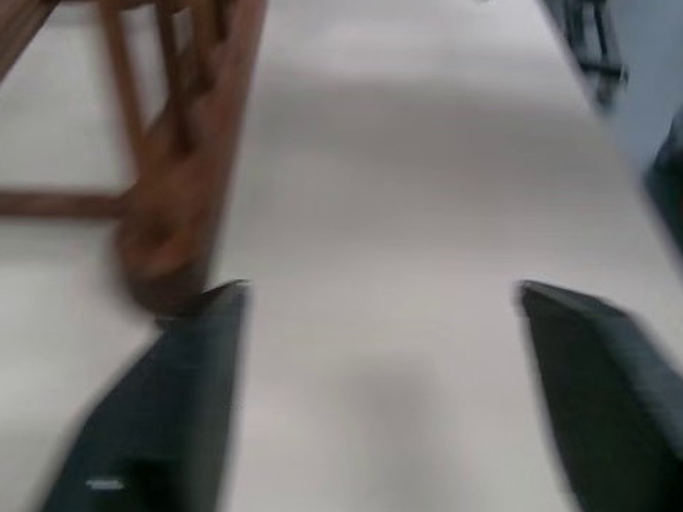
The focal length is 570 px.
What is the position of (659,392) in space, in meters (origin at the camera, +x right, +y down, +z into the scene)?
(0.038, 0.017, 0.068)

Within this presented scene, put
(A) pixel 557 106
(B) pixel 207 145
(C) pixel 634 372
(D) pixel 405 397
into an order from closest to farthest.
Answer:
(C) pixel 634 372 < (D) pixel 405 397 < (B) pixel 207 145 < (A) pixel 557 106

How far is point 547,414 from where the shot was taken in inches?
3.67

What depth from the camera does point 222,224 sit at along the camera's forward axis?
7.47 inches

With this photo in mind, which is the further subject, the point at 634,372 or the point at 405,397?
the point at 405,397

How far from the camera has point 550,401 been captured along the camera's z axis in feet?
0.303

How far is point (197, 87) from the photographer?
0.669 ft

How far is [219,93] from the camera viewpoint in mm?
210

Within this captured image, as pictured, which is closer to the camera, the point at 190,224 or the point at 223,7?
the point at 190,224

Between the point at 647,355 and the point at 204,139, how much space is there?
0.503 ft

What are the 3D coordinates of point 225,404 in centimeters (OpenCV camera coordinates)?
(-1.6, 2.1, 8.0)

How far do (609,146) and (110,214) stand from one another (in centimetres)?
20.2

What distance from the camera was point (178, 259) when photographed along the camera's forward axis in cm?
15.7

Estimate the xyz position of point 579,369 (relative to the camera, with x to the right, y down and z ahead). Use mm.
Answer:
(34, 16, 82)

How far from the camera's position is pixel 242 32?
248mm

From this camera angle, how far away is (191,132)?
0.603 ft

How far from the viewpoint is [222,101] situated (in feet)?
0.683

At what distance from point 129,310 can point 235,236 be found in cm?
4.3

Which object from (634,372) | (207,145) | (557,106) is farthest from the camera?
(557,106)

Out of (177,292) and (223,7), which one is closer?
(177,292)

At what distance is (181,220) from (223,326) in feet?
0.286

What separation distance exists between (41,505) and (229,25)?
0.707 feet

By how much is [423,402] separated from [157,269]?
7.9 centimetres
